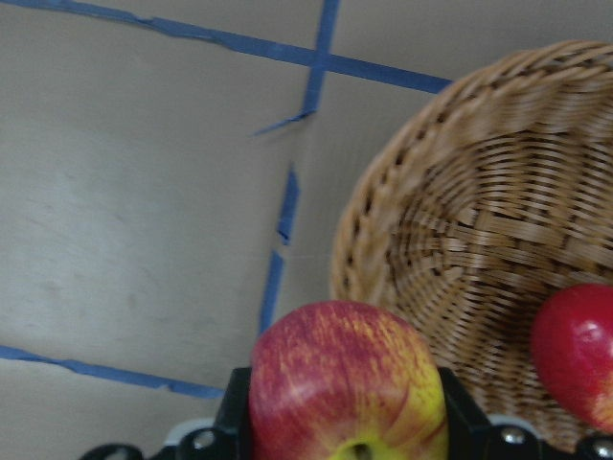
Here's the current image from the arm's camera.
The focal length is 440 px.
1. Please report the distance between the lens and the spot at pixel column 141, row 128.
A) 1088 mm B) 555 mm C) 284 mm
C
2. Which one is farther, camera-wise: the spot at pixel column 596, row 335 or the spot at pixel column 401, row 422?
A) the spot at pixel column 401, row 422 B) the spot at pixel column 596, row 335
B
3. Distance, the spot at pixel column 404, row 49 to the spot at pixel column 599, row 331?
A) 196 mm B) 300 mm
A
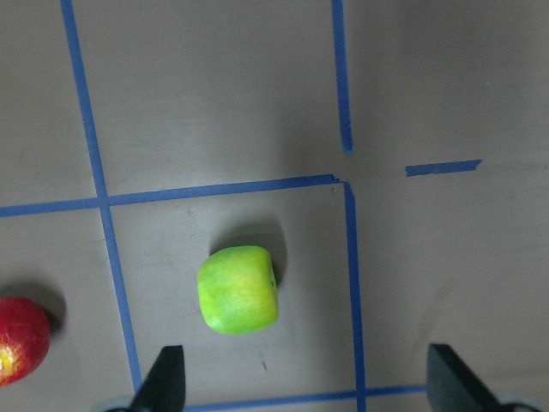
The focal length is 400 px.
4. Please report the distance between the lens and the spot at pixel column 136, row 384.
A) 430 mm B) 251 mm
A
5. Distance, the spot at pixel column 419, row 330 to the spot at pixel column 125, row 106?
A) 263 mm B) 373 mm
B
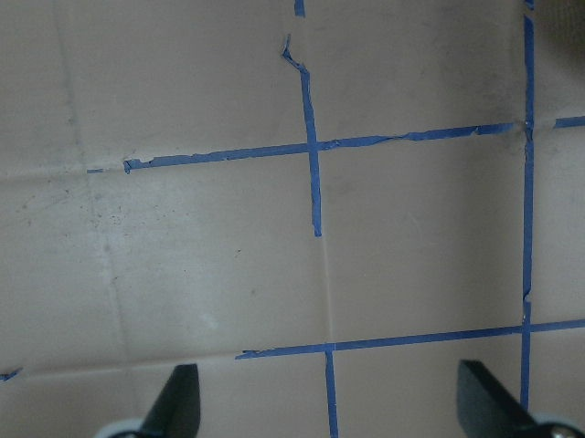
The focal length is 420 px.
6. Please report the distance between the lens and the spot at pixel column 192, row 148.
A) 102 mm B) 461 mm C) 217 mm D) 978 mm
B
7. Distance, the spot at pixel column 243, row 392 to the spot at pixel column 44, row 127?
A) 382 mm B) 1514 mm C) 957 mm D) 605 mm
A
